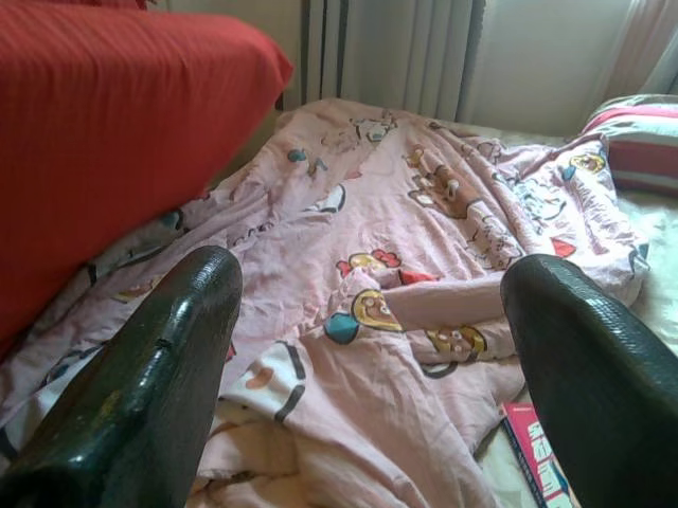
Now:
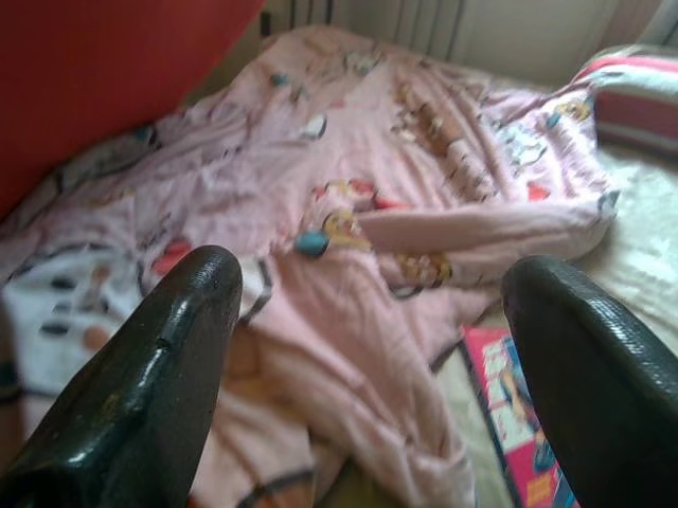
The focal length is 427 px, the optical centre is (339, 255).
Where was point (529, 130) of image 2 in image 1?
[545, 184]
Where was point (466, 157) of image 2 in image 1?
[487, 218]
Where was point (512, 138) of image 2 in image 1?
[529, 193]
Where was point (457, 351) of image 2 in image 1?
[500, 433]
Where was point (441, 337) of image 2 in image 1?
[482, 418]
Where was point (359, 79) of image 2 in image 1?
[373, 147]
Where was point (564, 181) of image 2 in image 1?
[589, 234]
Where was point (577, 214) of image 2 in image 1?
[610, 272]
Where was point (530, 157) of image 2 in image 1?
[550, 211]
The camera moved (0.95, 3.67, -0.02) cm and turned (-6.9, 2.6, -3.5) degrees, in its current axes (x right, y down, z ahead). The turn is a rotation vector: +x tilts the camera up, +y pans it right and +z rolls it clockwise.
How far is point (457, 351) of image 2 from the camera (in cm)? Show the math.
Same point in image 1: (500, 433)
Lens distortion: small
Corrected for the turn = (500, 433) rotated by (6.9, -2.6, 3.5) degrees = (463, 381)
Parallax in y = 381 - 351 = 30 px
Pixels from centre = 381 - 255 = 126 px
Depth = (focal length * move down - pixels from centre * move ahead) / parallax = (427 * 3.67 - 126 * (-0.02)) / 30 = (1567.09 - (-2.52)) / 30 = 1569.61 / 30 = 52.3 cm
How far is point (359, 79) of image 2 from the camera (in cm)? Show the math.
Same point in image 1: (373, 147)
Lens distortion: small
Corrected for the turn = (373, 147) rotated by (6.9, -2.6, 3.5) degrees = (363, 93)
Parallax in y = 93 - 79 = 14 px
Pixels from centre = 93 - 255 = -162 px
Depth = (focal length * move down - pixels from centre * move ahead) / parallax = (427 * 3.67 - (-162) * (-0.02)) / 14 = (1567.09 - 3.24) / 14 = 1563.85 / 14 = 111.7 cm
